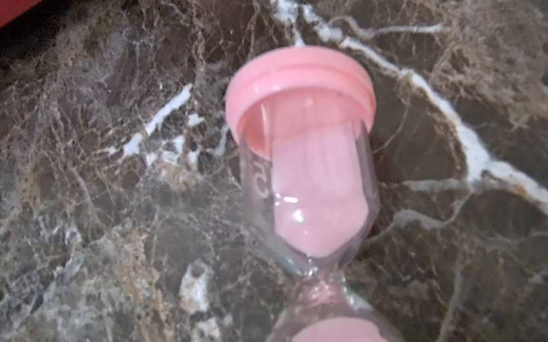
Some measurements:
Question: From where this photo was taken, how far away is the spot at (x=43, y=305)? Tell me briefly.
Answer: 16.0 cm or so.

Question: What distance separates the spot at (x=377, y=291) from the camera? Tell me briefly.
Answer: Around 10.6 cm.

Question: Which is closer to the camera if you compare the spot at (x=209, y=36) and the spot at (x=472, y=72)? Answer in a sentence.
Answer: The spot at (x=472, y=72) is closer to the camera.

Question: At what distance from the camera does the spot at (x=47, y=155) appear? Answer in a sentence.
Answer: I'd say 19.2 cm.

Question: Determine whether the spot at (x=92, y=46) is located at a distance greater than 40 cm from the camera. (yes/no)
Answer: No

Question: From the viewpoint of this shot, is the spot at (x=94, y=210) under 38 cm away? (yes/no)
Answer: Yes

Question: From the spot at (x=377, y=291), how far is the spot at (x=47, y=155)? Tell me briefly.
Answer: Looks like 16.0 cm.

